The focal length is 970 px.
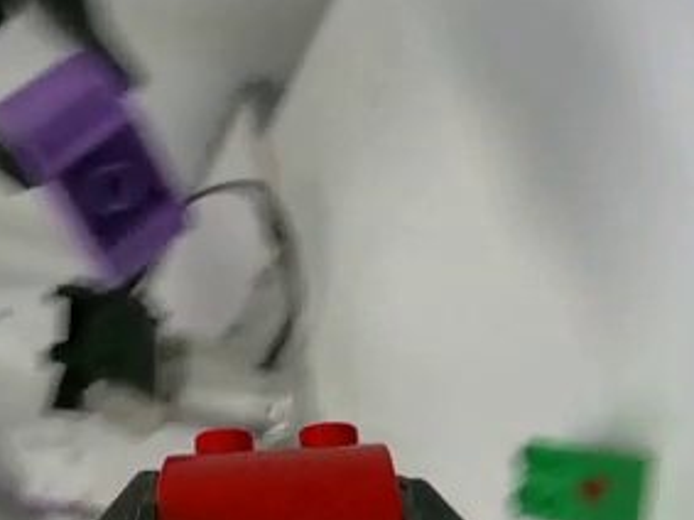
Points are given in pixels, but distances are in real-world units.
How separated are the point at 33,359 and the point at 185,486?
0.486 metres

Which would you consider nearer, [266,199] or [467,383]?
[467,383]

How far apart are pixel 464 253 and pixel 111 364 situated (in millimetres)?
231

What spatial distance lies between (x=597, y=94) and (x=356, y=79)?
0.869 feet

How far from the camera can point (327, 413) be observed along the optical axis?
24.05 inches

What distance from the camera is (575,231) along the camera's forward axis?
17.21 inches

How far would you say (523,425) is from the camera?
0.436 metres

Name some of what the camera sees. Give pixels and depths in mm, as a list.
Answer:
- red brick [278,506]: 120 mm

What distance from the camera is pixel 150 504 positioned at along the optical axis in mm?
124

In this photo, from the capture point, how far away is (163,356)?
645 millimetres

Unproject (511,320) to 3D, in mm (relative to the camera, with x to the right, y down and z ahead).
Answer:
(78, 29, 463)

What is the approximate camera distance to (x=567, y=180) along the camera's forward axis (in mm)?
451

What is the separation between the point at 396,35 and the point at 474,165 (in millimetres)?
156

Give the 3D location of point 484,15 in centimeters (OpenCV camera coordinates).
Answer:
(7.5, -13.3, 55.1)

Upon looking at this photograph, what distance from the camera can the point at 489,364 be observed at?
470mm

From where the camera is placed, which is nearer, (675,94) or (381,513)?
(381,513)

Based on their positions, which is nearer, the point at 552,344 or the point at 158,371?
the point at 552,344

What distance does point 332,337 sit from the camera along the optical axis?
2.059ft
